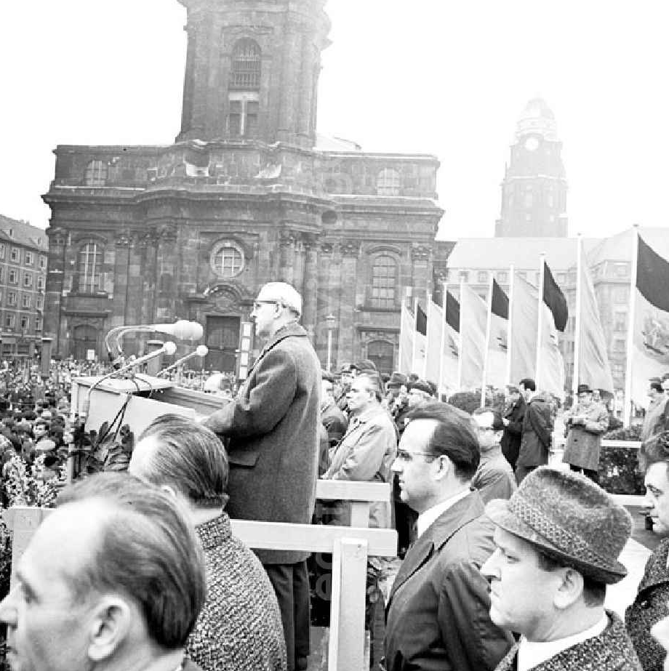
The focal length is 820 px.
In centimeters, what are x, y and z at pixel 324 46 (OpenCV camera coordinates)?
(-53, -1544, 4371)

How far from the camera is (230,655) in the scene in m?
2.14

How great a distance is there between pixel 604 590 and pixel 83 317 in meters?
39.9

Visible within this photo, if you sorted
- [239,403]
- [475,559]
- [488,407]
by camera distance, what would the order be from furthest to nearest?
[488,407]
[239,403]
[475,559]

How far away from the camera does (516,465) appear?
37.9 ft

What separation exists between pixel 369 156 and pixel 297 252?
20.1ft

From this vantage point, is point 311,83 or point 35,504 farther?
point 311,83

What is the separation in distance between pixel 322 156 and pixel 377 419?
113ft

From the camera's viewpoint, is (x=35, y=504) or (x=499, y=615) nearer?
(x=499, y=615)

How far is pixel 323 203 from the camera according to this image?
38320 millimetres

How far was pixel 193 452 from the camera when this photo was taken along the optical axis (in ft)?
8.09

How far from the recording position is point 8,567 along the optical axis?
3.35m

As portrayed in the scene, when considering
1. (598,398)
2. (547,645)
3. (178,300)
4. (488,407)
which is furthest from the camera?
(178,300)

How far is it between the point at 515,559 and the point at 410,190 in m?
38.5

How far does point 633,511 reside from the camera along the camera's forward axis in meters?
10.8

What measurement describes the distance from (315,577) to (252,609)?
265 centimetres

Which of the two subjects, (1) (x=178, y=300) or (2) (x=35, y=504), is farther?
(1) (x=178, y=300)

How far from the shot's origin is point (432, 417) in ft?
10.9

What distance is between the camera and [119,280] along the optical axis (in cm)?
3985

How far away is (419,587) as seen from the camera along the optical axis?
277 centimetres

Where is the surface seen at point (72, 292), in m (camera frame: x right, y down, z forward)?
(-12.81, -2.10, 40.00)

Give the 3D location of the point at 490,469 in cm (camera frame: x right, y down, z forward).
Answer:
(99, 86, 524)

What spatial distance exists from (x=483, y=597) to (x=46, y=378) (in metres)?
27.9
